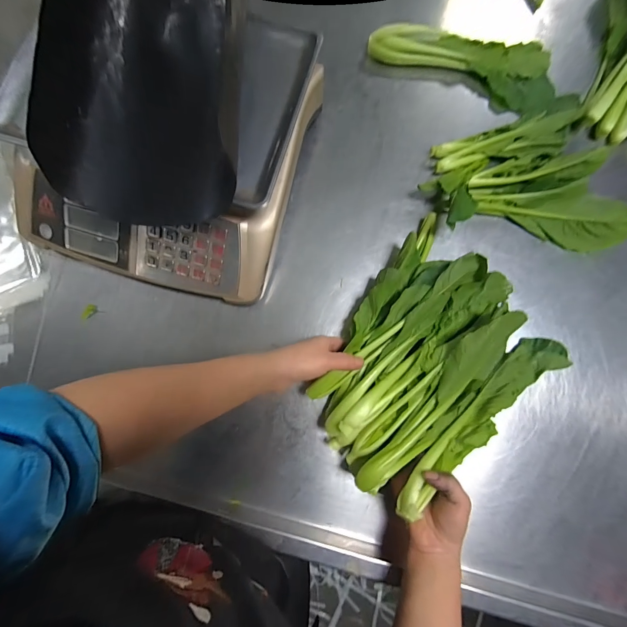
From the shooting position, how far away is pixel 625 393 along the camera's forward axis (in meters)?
0.425

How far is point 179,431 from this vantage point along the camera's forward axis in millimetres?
278

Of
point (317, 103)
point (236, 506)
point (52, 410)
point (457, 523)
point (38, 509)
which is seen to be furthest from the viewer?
point (317, 103)

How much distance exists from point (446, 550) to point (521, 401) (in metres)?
0.228

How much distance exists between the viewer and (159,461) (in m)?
0.395

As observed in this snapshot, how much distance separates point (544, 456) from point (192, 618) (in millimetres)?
447

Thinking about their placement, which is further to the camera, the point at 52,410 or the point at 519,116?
the point at 519,116

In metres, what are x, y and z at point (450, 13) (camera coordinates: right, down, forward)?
(0.240, -0.527, 0.546)

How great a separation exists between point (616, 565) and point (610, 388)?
0.221 m

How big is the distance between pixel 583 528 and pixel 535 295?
0.310m

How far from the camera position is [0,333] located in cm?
42.2

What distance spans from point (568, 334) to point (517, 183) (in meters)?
0.231

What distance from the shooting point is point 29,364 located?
16.56 inches

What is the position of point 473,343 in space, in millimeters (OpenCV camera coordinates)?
(185, 34, 359)

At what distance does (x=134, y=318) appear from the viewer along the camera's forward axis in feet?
1.437

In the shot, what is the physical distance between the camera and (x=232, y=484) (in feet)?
1.317

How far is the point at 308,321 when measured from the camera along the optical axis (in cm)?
43.0

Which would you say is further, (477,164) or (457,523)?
(477,164)

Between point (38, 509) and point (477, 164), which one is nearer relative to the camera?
point (38, 509)

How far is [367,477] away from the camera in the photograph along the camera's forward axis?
0.340m

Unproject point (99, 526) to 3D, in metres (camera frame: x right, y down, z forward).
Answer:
(-0.208, 0.207, 0.302)

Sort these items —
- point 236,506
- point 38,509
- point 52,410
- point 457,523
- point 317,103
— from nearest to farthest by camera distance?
point 38,509 < point 52,410 < point 457,523 < point 236,506 < point 317,103

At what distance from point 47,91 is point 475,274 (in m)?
0.496
